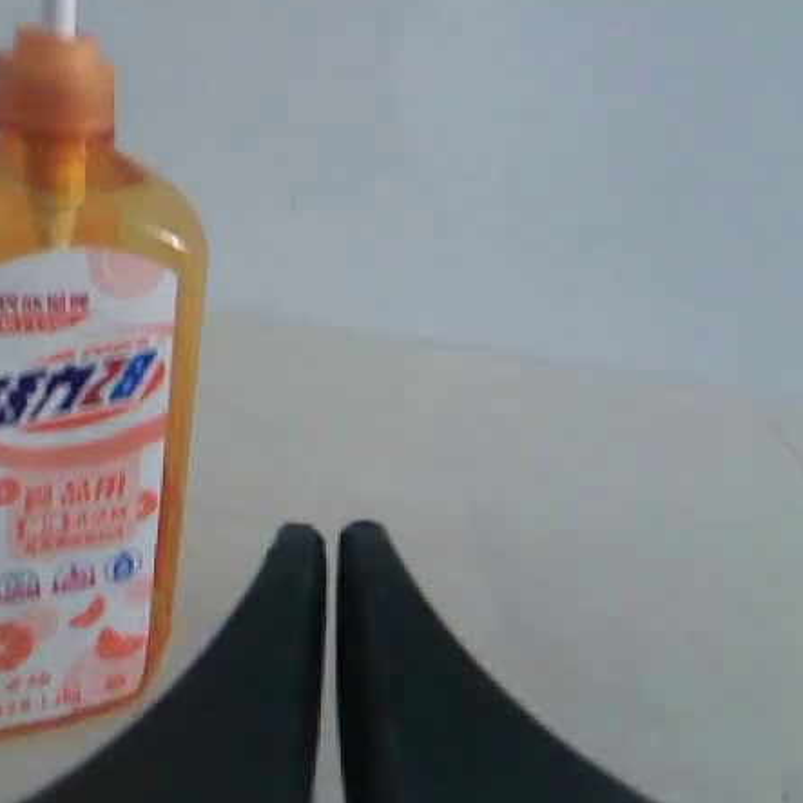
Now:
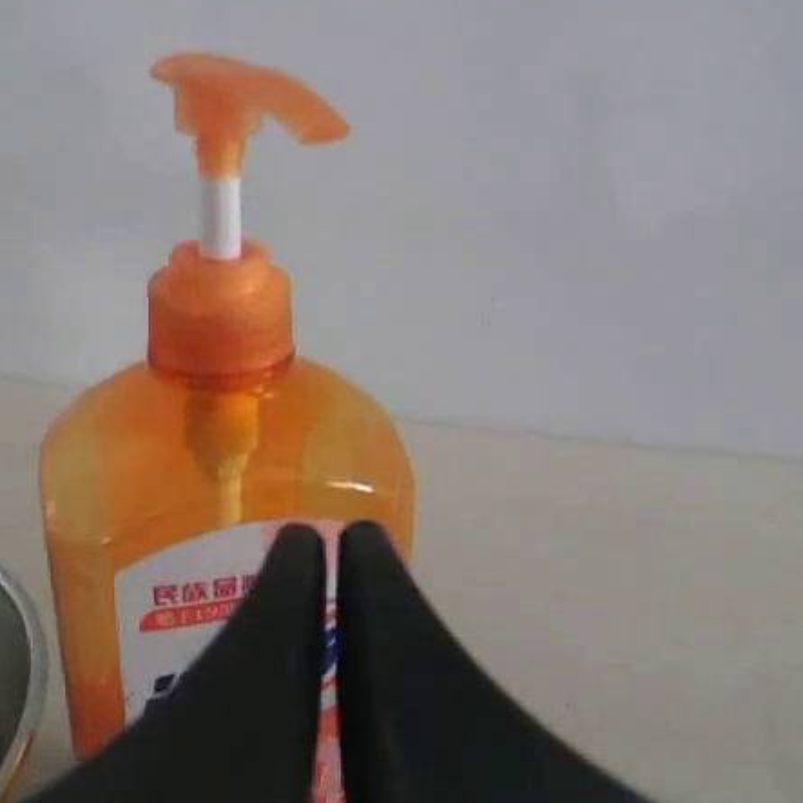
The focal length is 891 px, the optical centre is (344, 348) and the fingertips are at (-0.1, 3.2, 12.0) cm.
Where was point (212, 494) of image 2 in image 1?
[48, 226]
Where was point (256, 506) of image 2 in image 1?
[83, 238]
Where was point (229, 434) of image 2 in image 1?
[62, 180]
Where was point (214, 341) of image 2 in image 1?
[52, 102]
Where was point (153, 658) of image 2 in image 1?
out of view
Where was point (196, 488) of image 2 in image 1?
[35, 219]
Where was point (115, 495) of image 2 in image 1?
out of view
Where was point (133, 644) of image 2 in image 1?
out of view
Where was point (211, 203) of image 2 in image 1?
out of view
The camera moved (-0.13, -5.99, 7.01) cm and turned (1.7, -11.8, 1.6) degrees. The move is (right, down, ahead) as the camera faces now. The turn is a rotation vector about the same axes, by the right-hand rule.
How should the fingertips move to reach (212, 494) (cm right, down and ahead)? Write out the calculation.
Same point in image 1: (48, 226)
Lens distortion: small
Without the rotation = (48, 226) rotated by (-1.7, 11.8, -1.6) degrees = (239, 263)
Disparity in y = 263 − 494 = -231 px
Pixels from centre = 263 − 348 = -85 px
Depth = (focal length × move down − pixels from centre × move ahead) ÷ disparity = (891 × (-5.99) − (-85) × 7.01) ÷ (-231) = (-5337.09 − (-595.85)) ÷ (-231) = -4741.24 ÷ (-231) = 20.5 cm
Right of the camera = (x − centre x) × depth ÷ focal length = (212 − 344) × 20.5 ÷ 891 = -3.0 cm
Down from the camera = (y − centre y) × depth ÷ focal length = (494 − 348) × 20.5 ÷ 891 = 3.4 cm
Offset = (right, down, depth) − fingertips = (-3.0, 3.4, 20.5) − (-0.1, 3.2, 12.0) = (-2.9, 0.2, 8.5) cm
Between the fingers? no
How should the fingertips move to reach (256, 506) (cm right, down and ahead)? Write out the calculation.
Same point in image 1: (83, 238)
Lens distortion: small
Without the rotation = (83, 238) rotated by (-1.7, 11.8, -1.6) degrees = (271, 273)
Disparity in y = 273 − 506 = -233 px
Pixels from centre = 273 − 348 = -75 px
Depth = (focal length × move down − pixels from centre × move ahead) ÷ disparity = (891 × (-5.99) − (-75) × 7.01) ÷ (-233) = (-5337.09 − (-525.75)) ÷ (-233) = -4811.34 ÷ (-233) = 20.6 cm
Right of the camera = (x − centre x) × depth ÷ focal length = (256 − 344) × 20.6 ÷ 891 = -2.0 cm
Down from the camera = (y − centre y) × depth ÷ focal length = (506 − 348) × 20.6 ÷ 891 = 3.7 cm
Offset = (right, down, depth) − fingertips = (-2.0, 3.7, 20.6) − (-0.1, 3.2, 12.0) = (-1.9, 0.5, 8.6) cm
Between the fingers? no
